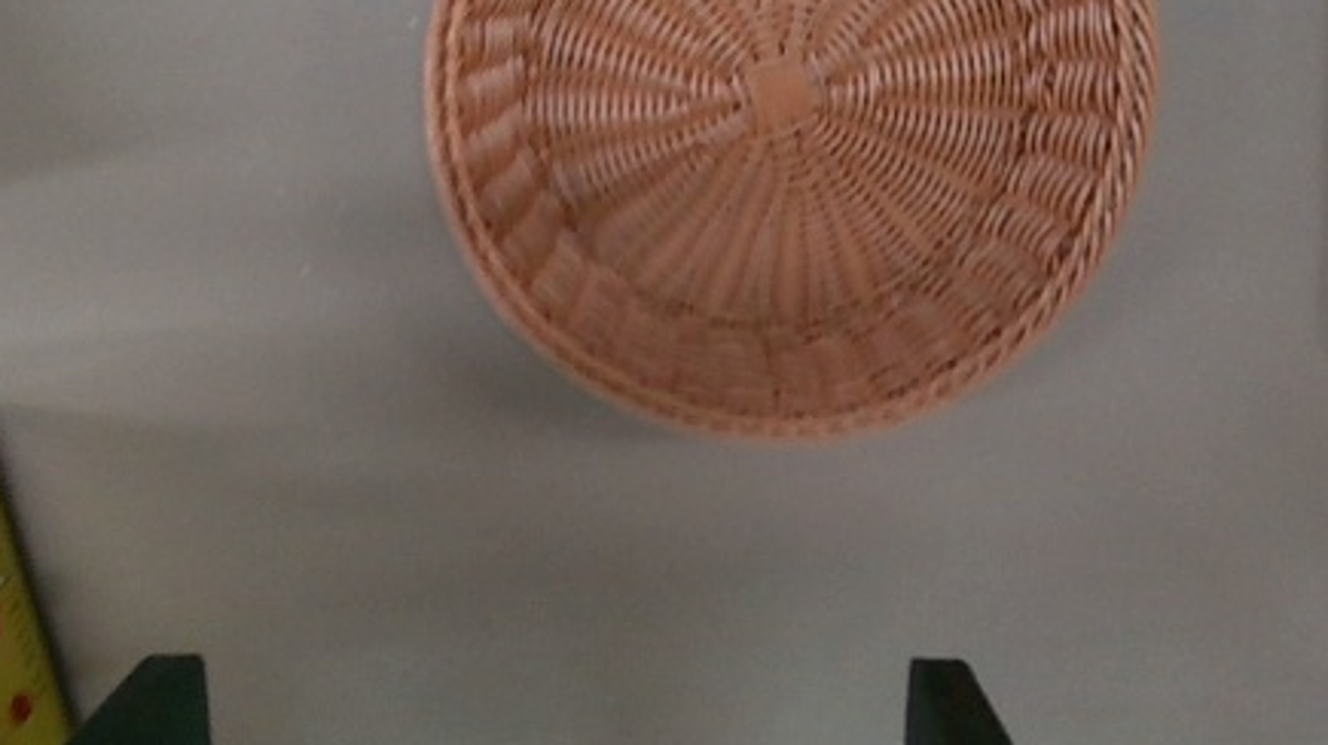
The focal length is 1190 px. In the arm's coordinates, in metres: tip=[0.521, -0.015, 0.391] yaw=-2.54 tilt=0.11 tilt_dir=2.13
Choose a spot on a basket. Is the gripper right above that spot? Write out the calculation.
Basket: pixel (792, 68)
Spot straight below the gripper: (627, 180)
Error right in the image ≈ 0.071 m
Error up in the image ≈ 0.049 m
Image right, in the arm's axes = (cos(yaw), sin(yaw)) = (cos(-2.54), sin(-2.54)) = (-0.824, -0.566)
Image up, in the arm's axes = (-sin(yaw), cos(yaw)) = (0.566, -0.824)
Move = error right × image right + error up × image up = 0.071 × (-0.824, -0.566) + 0.049 × (0.566, -0.824) = (-0.031, -0.081) m
Target = tip + move = (0.521, -0.015) + (-0.031, -0.081) = (0.490, -0.096) m
Distance to move = √((-0.031)² + (-0.081)²) = 0.087 m
Lined up (within 0.02 m)? 0.087 ≥ 0.02, so no
